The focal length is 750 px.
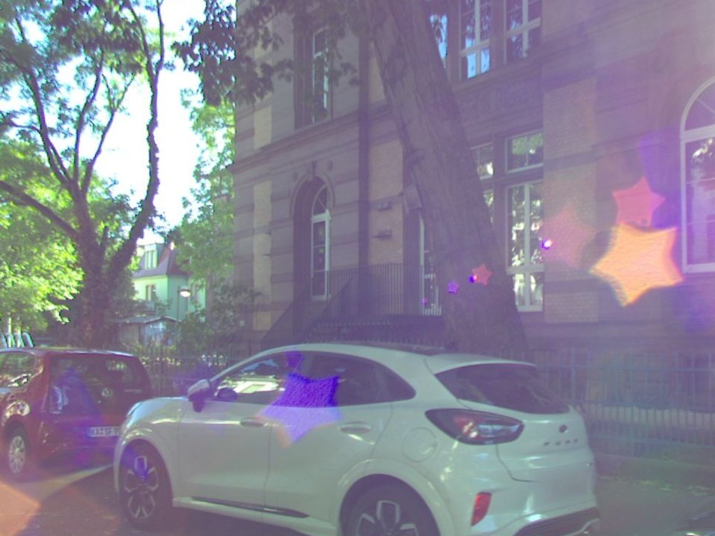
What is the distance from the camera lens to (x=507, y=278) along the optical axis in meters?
9.39

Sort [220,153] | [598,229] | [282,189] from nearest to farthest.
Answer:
[598,229] < [282,189] < [220,153]

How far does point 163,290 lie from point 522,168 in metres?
57.8

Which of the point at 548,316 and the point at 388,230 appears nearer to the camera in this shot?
the point at 548,316

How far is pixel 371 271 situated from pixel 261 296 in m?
4.98

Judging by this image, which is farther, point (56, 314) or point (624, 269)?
point (56, 314)

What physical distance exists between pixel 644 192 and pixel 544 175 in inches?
95.7

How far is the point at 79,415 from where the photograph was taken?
8.30 m

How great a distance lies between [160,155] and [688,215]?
43.1ft

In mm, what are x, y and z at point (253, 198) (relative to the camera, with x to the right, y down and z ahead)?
(-3072, -1999, 22429)

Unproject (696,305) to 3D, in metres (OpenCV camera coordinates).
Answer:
(5.25, 0.55, 11.36)

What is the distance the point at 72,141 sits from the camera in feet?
66.5

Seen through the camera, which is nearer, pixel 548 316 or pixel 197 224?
pixel 548 316

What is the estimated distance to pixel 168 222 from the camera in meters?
18.0

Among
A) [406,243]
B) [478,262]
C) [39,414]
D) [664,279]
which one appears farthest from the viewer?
[406,243]

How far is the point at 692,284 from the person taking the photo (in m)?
11.5

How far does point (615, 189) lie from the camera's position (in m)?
12.3

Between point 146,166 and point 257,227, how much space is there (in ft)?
12.5

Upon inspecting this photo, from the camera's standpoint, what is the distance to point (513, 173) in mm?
14815

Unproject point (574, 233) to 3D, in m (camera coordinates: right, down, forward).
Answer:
(3.89, -0.61, 13.27)

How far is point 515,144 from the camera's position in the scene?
15821 mm

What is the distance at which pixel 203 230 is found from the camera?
34.4 metres

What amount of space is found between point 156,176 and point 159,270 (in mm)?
51547
